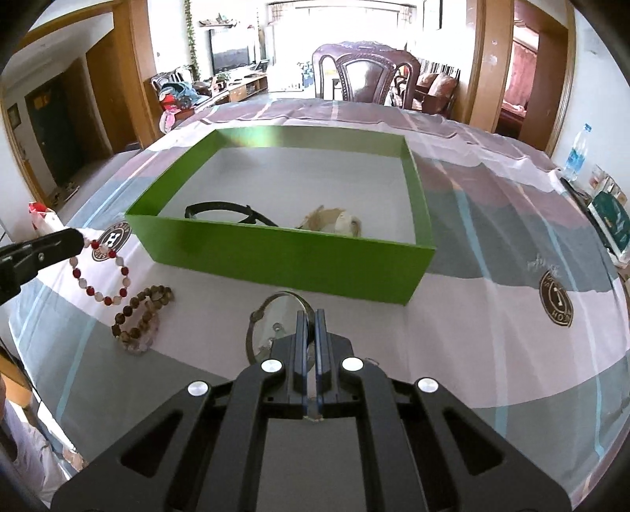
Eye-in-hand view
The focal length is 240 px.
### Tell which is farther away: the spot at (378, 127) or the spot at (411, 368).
The spot at (378, 127)

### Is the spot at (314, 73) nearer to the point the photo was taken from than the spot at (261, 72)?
Yes

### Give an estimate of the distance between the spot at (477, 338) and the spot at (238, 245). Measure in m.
Roughly 0.223 metres

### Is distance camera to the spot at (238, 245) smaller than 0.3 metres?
Yes

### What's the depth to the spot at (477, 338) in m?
Roughly 0.173 metres

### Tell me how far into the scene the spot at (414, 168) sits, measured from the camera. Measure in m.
Roughly 0.215 metres

